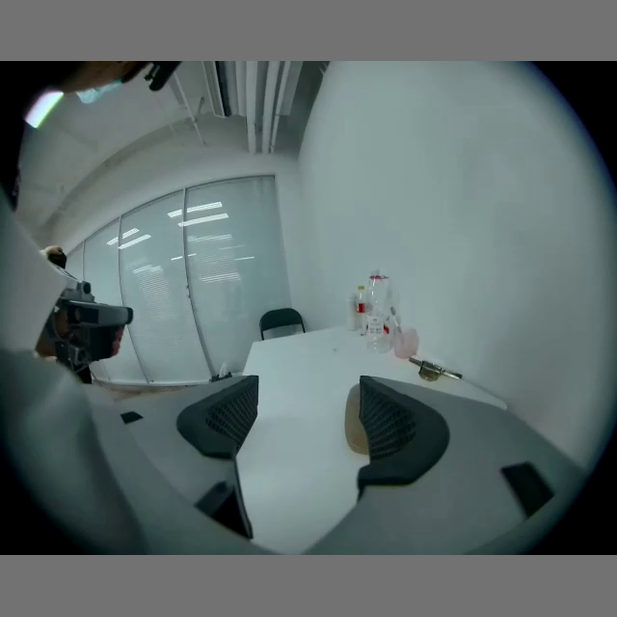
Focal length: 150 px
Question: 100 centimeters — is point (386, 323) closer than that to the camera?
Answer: Yes

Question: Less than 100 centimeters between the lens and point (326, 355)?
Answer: Yes

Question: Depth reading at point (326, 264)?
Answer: 110.8 centimeters

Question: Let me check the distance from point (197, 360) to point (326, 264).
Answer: 181.1 centimeters

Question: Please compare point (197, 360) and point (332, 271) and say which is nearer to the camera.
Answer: Point (332, 271)

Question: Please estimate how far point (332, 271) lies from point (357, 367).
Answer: 73.7 centimeters

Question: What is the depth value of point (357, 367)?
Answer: 45.6 centimeters

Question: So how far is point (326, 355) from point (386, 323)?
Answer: 25.8 centimeters

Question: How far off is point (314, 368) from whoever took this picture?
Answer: 48.7 centimeters

